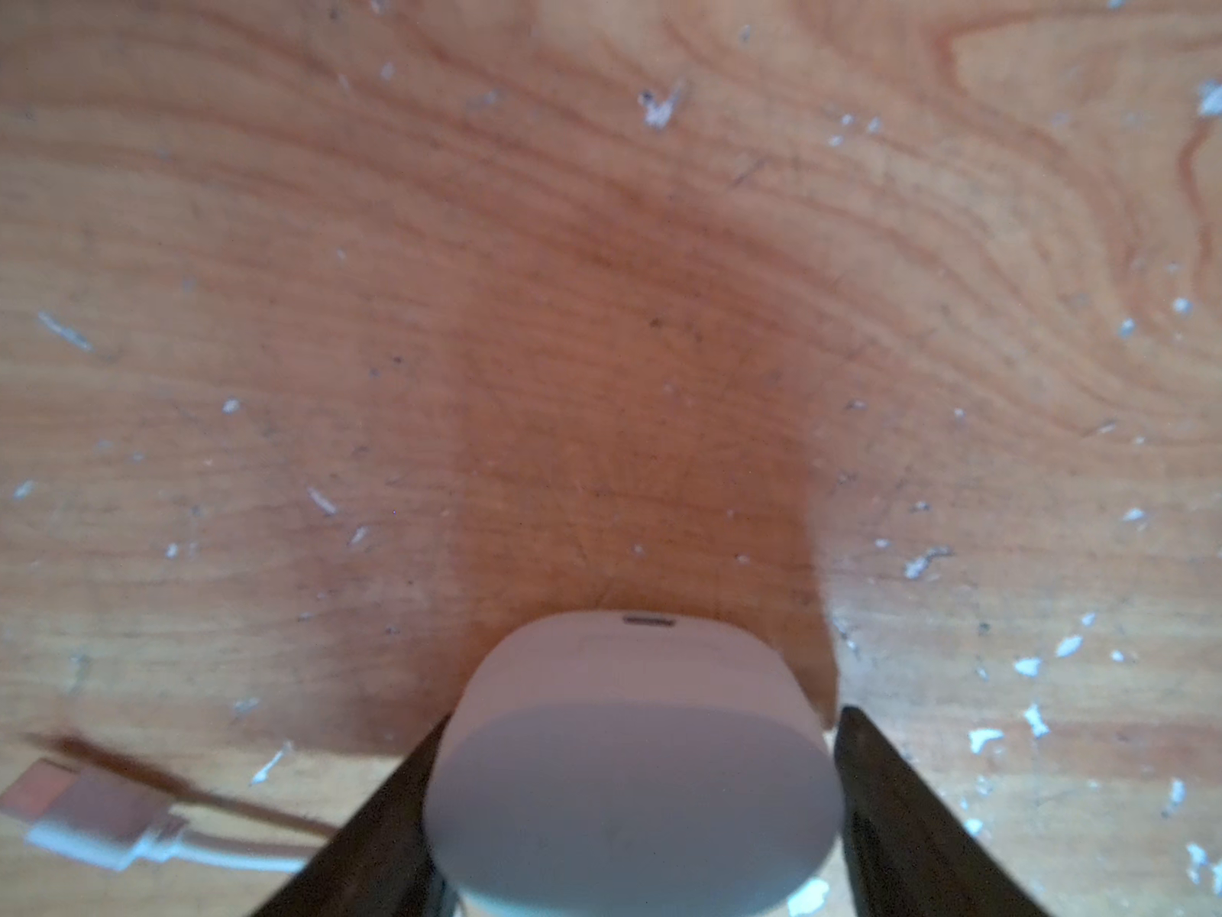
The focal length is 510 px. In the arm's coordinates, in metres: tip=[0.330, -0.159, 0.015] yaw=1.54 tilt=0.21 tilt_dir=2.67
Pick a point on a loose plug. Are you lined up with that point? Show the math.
Loose plug: pixel (82, 798)
Where the gripper would land: (646, 734)
Gap right in the picture ~ -0.098 m
Gap up in the picture ~ -0.005 m
Picture right, in the arm's axes = (cos(yaw), sin(yaw)) = (cos(1.54), sin(1.54)) = (0.031, 1.000)
Picture up, in the arm's axes = (-sin(yaw), cos(yaw)) = (-1.000, 0.031)
Move = gap right * picture right + gap up * picture up = -0.098 * (0.031, 1.000) + (-0.005) * (-1.000, 0.031) = (0.002, -0.098) m
Target = tip + move = (0.330, -0.159) + (0.002, -0.098) = (0.332, -0.257) m
Length of the move = sqrt(0.002**2 + (-0.098)**2) = 0.098 m
Lined up (within 0.02 m)? 0.098 >= 0.02, so no
